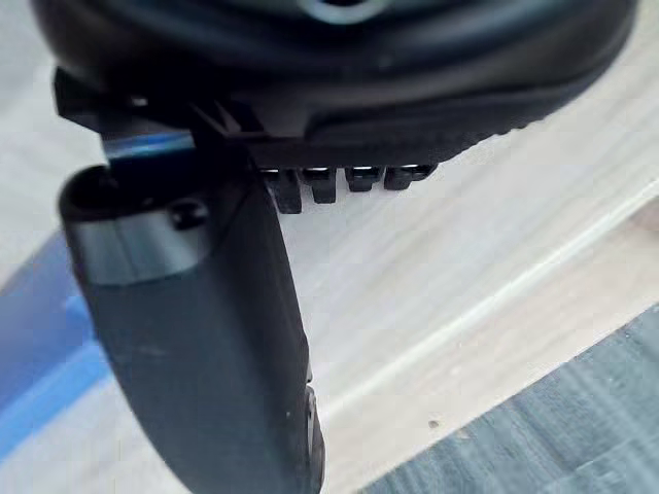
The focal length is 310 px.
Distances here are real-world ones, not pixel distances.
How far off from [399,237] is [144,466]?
213 mm

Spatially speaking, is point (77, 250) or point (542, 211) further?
point (542, 211)

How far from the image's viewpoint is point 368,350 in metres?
0.16

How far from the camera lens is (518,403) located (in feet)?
1.58

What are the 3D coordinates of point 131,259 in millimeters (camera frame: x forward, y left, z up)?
(39, 26, -1)

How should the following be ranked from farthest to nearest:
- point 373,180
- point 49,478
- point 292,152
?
point 49,478 → point 373,180 → point 292,152

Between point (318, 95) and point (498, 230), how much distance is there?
13.1 cm

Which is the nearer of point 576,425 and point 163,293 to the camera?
point 163,293

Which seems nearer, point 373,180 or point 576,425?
point 373,180

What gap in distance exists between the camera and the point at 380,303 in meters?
0.17

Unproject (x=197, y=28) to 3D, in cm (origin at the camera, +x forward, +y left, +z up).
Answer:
(4.1, 1.9, 3.0)

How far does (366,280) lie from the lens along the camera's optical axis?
17.4 centimetres

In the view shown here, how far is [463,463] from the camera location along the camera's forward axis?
19.04 inches

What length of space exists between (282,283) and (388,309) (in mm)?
108

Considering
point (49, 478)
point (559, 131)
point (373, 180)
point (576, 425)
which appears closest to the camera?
point (373, 180)

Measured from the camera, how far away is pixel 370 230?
0.19m

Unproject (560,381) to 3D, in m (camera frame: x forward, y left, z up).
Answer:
(0.470, -0.345, -0.199)

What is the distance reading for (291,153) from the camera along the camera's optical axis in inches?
2.59

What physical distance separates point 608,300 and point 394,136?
0.54 m

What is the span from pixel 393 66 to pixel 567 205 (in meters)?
0.14

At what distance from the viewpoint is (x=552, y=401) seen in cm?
46.5

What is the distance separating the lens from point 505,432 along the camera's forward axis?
0.48 m

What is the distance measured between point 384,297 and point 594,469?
1.621 ft
